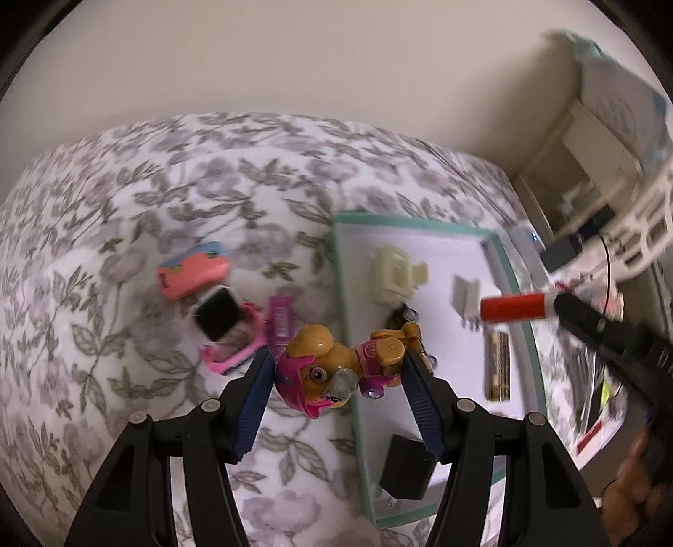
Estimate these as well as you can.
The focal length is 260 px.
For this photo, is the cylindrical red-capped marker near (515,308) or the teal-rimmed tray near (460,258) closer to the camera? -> The cylindrical red-capped marker
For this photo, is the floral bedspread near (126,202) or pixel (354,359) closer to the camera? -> Pixel (354,359)
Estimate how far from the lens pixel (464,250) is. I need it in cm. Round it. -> About 31 cm
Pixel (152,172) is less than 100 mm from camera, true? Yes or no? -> No
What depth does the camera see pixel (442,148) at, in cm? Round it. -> About 43 cm
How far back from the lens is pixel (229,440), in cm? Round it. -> About 6 cm
